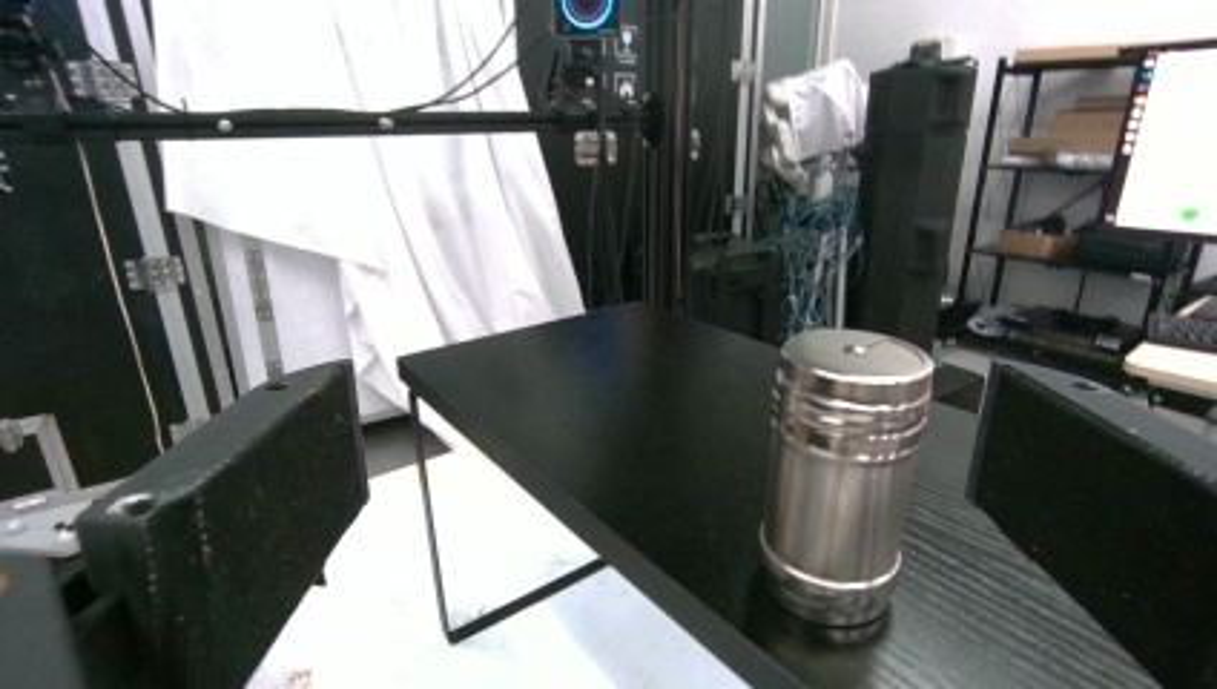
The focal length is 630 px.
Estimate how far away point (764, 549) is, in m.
0.19
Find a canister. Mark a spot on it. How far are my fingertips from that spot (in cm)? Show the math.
Where the fingertips would meet: pixel (657, 379), depth ≈ 11.2 cm
Canister: pixel (845, 477), depth ≈ 16.5 cm
Forward = object depth − fingertip depth = 16.5 − 11.2 = 5.3 cm
Right of the fingertips ≈ 5.4 cm
Down from the fingertips ≈ 2.9 cm
Straight-line distance = √(forward² + right² + down²) = √(5.3² + 5.4² + 2.9²) = 8.1 cm
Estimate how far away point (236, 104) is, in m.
1.55
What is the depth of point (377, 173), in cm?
172.4
